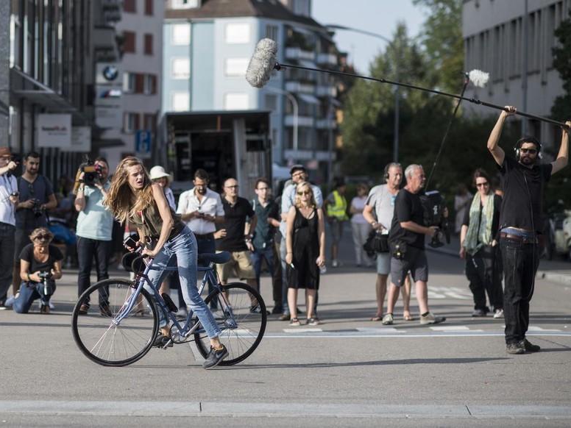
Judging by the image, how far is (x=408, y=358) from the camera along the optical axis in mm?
10415

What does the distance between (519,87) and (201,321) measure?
127ft

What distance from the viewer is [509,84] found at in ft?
157

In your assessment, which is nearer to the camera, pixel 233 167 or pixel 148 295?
pixel 148 295

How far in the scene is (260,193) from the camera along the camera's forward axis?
52.0 feet

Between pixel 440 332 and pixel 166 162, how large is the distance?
15588 millimetres

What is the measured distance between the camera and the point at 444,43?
73071mm

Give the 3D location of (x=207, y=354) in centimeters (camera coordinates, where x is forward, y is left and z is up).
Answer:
(981, 63, -114)

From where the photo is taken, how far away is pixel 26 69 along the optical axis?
2824cm

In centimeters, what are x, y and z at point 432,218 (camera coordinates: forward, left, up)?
(1363, -166, -5)

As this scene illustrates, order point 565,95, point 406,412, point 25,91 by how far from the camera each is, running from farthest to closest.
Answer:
point 565,95
point 25,91
point 406,412

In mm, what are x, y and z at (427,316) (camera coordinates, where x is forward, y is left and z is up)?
(13517, -1592, -1147)

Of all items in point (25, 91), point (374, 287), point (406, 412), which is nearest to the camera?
point (406, 412)

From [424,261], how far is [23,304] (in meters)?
4.59

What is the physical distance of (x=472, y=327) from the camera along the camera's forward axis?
1314cm

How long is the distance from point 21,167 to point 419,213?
561 inches

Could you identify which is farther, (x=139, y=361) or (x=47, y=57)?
(x=47, y=57)

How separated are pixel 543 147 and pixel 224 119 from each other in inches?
390

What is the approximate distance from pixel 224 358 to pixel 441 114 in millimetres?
41576

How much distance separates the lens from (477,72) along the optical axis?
12346mm

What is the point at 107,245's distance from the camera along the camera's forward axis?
13998 mm

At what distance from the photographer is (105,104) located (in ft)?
153

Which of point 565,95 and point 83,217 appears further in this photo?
point 565,95
